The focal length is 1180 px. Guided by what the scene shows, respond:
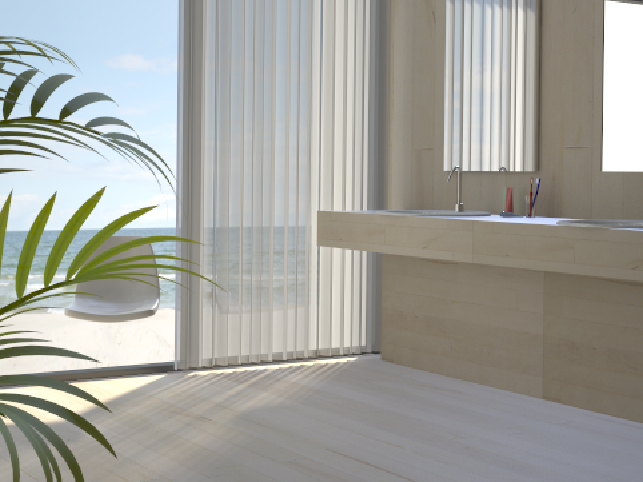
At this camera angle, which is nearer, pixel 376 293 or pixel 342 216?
pixel 342 216

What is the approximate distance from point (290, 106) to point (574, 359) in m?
1.91

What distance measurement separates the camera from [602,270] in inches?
167

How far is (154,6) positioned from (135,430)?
474 inches

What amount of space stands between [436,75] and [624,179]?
1.37m

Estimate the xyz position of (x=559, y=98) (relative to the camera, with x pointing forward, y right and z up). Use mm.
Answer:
(5151, 1046, 627)

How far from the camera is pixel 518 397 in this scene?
16.9 ft

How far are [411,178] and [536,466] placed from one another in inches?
95.1

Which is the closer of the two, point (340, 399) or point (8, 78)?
point (340, 399)

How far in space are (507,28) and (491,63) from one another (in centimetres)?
19

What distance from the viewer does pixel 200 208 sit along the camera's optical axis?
559 centimetres

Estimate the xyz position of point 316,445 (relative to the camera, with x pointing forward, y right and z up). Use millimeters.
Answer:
(4201, -16, -718)

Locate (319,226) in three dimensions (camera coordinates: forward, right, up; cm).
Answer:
(584, -1, 7)

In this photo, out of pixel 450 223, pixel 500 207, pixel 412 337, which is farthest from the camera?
pixel 412 337

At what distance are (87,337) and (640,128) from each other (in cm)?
1192

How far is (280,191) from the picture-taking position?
230 inches

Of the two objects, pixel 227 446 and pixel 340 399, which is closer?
pixel 227 446

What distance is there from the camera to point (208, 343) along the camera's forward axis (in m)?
5.66

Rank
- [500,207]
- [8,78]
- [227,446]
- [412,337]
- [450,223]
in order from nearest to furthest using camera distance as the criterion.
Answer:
[227,446], [450,223], [500,207], [412,337], [8,78]

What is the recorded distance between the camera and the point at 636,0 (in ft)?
15.6

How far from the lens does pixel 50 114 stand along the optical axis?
606 inches

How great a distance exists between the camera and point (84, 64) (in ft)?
50.8

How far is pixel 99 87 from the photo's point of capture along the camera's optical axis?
15.6 m
